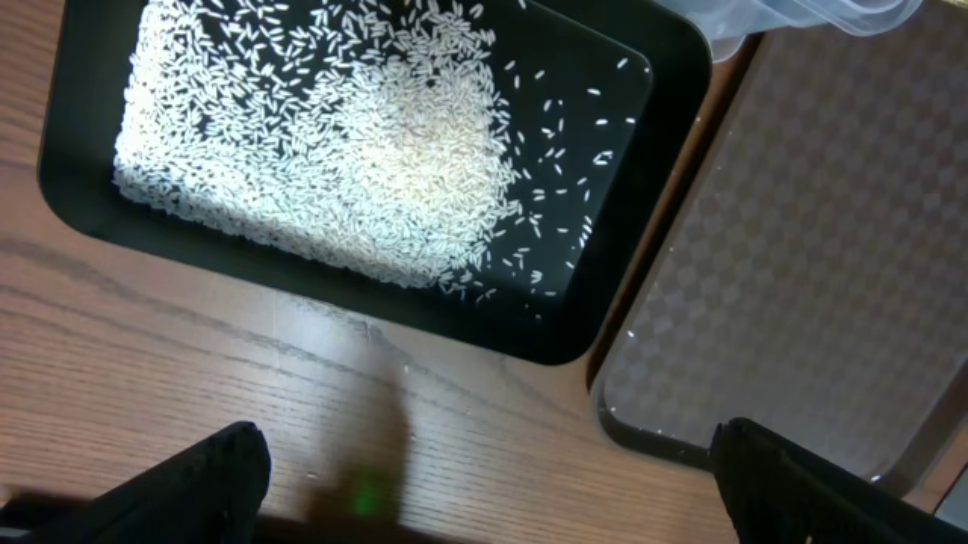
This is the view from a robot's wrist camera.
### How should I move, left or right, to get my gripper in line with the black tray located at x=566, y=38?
Right.

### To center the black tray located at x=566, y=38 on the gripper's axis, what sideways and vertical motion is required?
Right by 0.042 m / up by 0.070 m.

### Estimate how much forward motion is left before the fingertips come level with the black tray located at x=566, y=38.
0.217 m.

